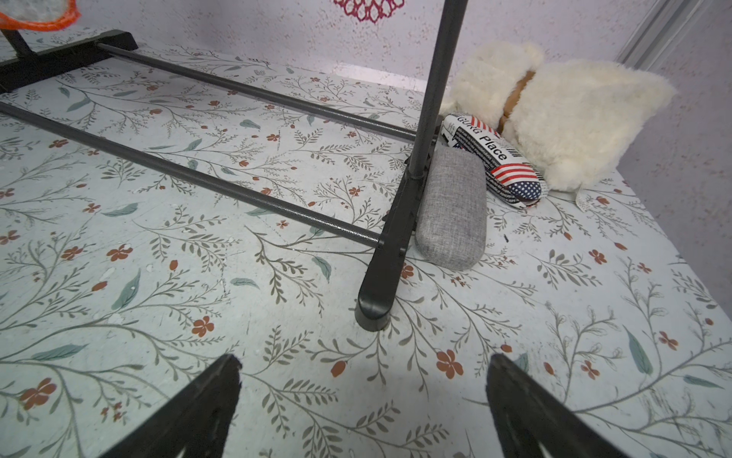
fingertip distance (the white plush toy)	337 mm.
